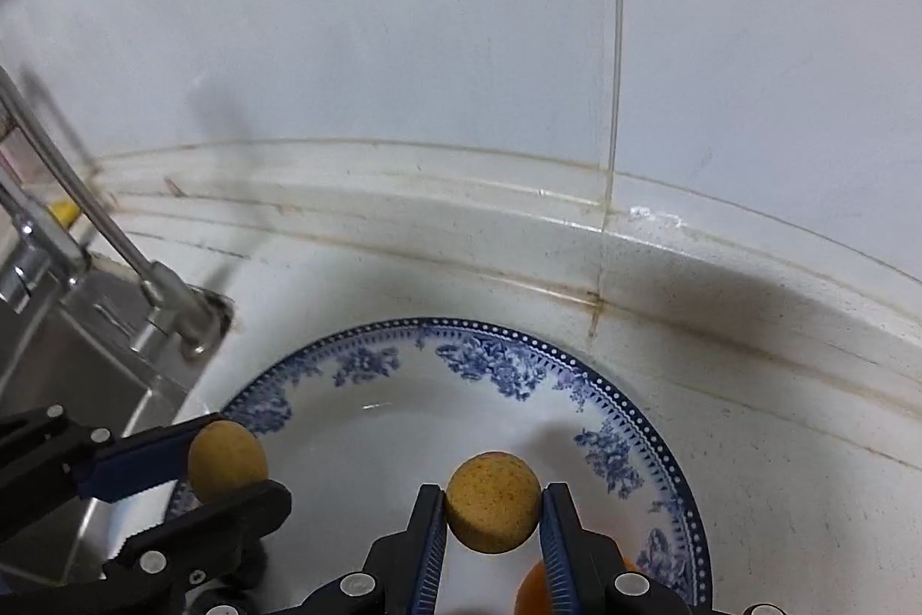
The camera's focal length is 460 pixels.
(1) Which one's nearer, the yellow-green fruit seen at (226, 458) or the white plate?
Solution: yellow-green fruit
(2) Not the pixel distance, the real one: how far is the faucet seen at (180, 310) from the yellow-green fruit seen at (226, 458) in mm? No need to be exact.
Solution: 150
(3) Tell me which of the yellow fruit seen at (491, 498) and the faucet sits nearer to the lens.
Solution: yellow fruit
(4) Jaw opening for the yellow fruit seen at (491, 498) in mm? No need to be exact.
Solution: 24
